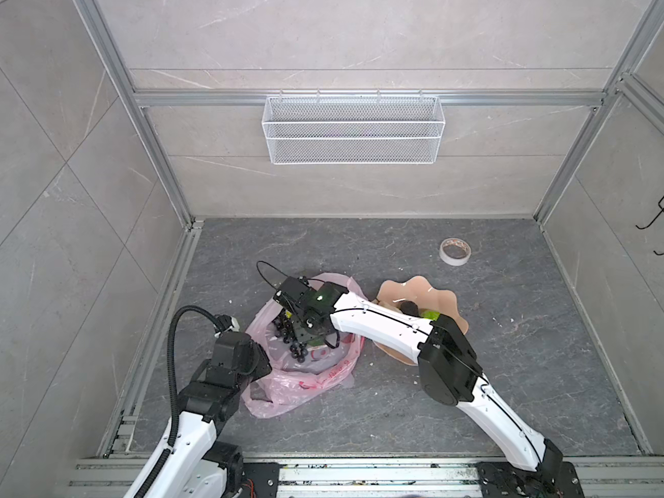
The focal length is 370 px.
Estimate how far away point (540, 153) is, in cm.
108.1
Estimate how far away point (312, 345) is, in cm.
92.2
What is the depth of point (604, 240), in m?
0.984
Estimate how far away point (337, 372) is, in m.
0.854
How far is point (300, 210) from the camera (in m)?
1.252
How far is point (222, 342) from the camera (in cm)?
62.7
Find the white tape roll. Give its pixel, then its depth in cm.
(444, 258), 110.9 cm
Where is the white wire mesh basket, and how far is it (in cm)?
(296, 137), 89.4 cm
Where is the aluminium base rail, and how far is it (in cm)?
(90, 485), 76.3 cm
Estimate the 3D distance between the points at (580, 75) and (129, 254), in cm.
121.7
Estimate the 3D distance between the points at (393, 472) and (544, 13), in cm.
103.2
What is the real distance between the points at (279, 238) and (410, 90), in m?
0.579
